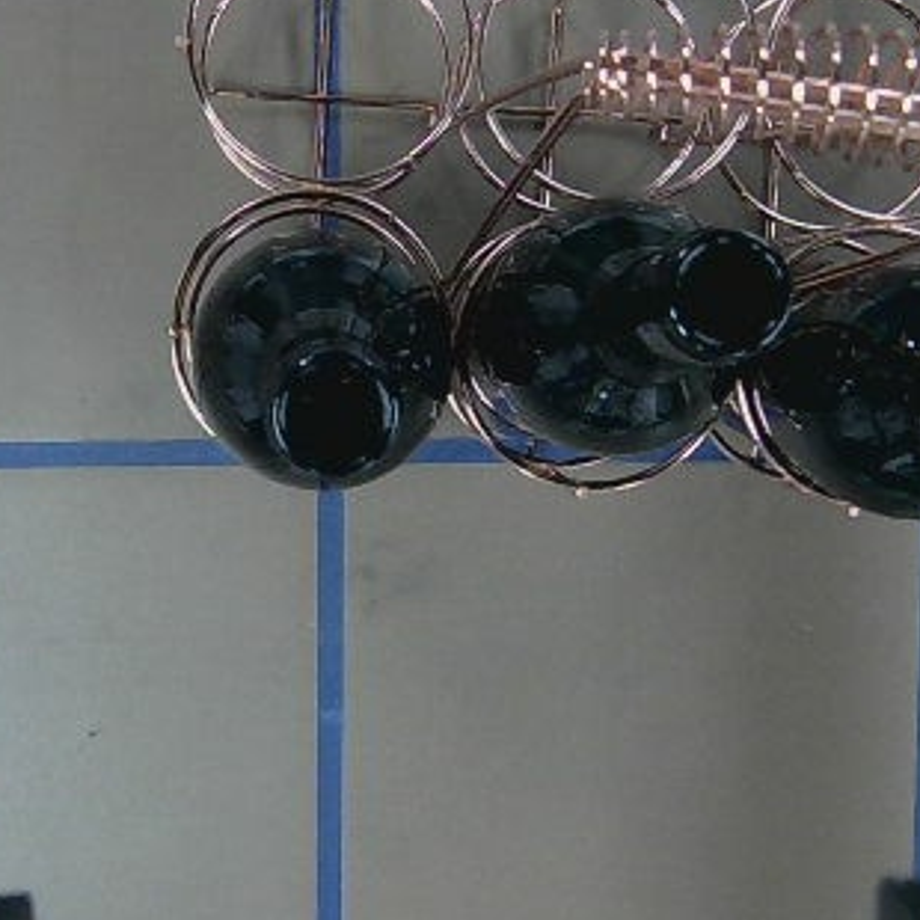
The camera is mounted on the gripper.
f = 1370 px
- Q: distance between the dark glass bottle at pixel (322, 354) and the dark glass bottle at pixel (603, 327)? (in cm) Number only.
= 9.4
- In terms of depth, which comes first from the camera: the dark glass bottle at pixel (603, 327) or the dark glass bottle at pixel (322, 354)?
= dark glass bottle at pixel (322, 354)
